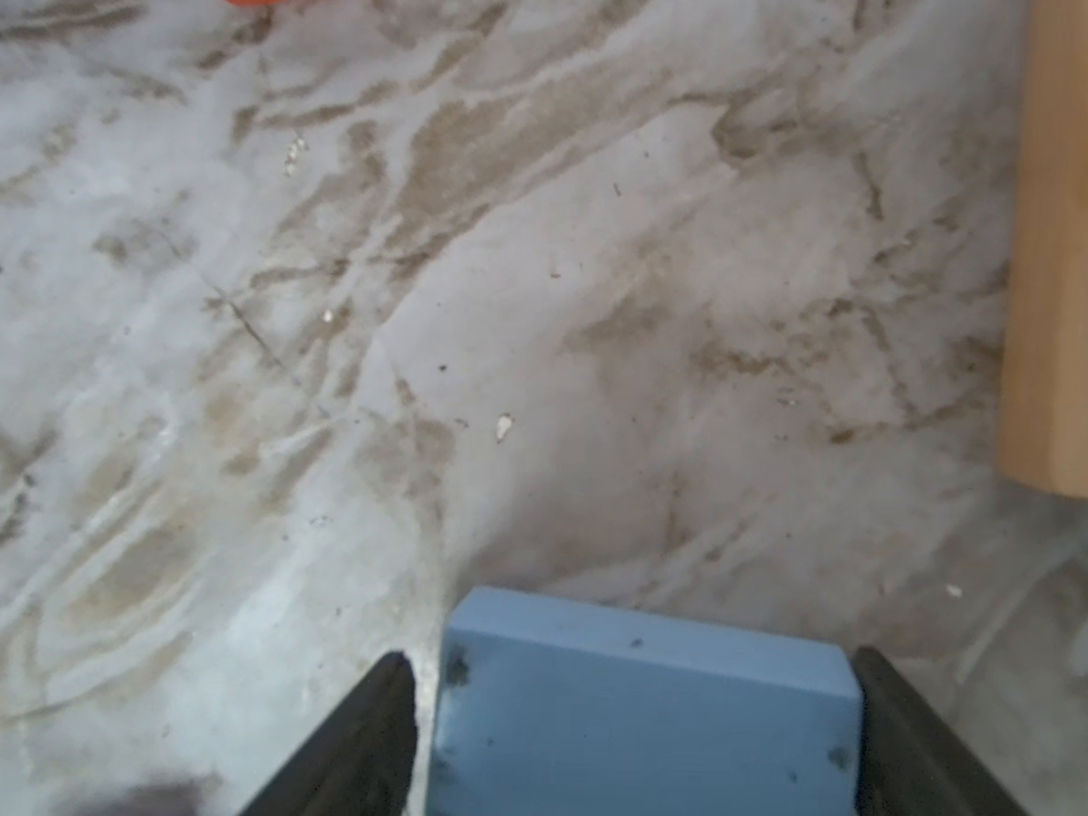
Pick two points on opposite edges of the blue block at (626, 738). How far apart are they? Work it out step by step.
Real span ≈ 5.9 cm
Opposite edges: (437, 706), (856, 778)
Span in pixels = √((856 - 437)² + (778 - 706)²) = 425 px
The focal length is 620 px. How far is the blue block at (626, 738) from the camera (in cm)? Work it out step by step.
Distance = focal length · real span / span in pixels = 620 · 5.9 / 425 = 8.6 cm
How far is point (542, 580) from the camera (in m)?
0.10
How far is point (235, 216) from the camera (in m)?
0.11
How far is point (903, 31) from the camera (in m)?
0.10
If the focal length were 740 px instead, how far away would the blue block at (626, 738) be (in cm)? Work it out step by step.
Distance = focal length · real span / span in pixels = 740 · 5.9 / 425 = 10.3 cm
